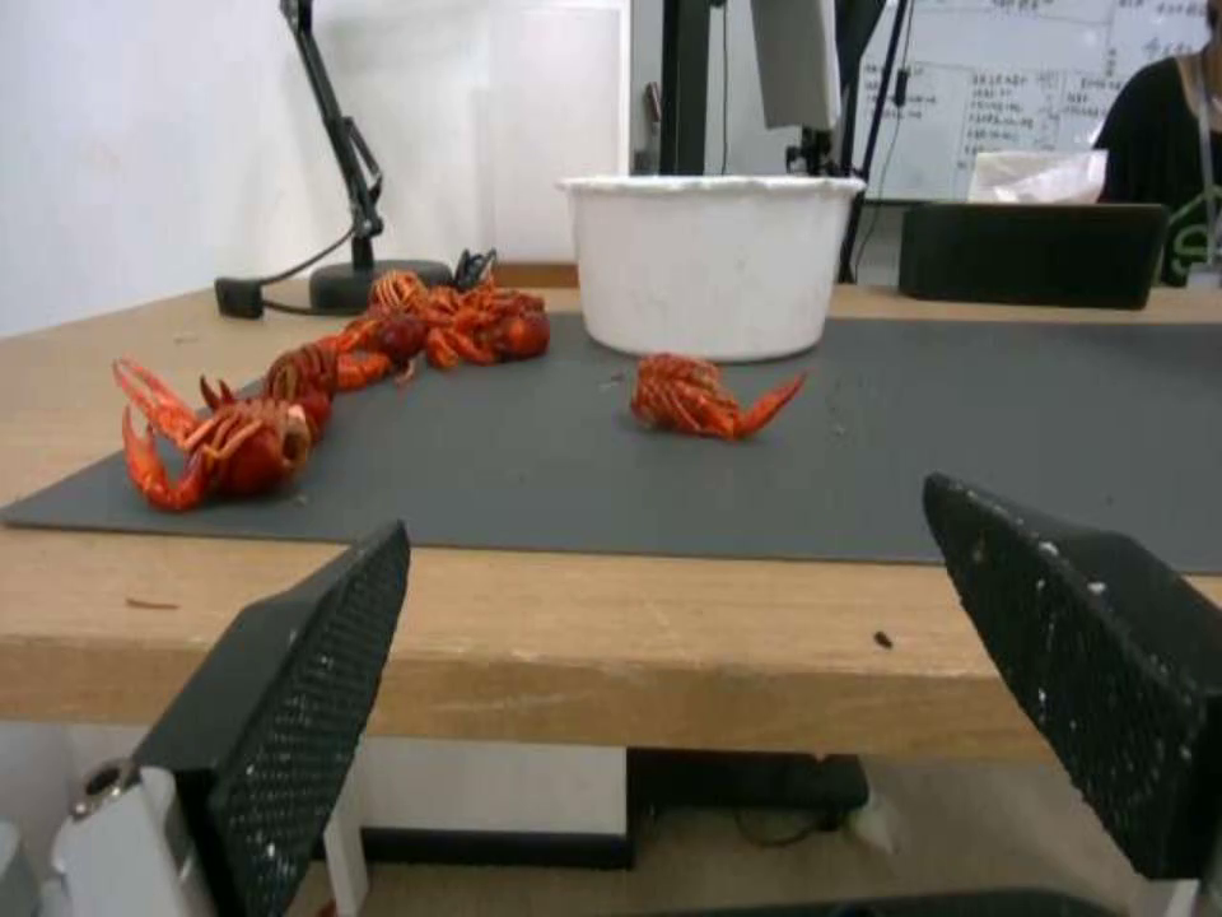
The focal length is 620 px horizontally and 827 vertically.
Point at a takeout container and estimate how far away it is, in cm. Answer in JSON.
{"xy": [714, 269], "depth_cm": 39.0}
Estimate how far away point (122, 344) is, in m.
0.485
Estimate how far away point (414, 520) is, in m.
0.232
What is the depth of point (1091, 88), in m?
2.216
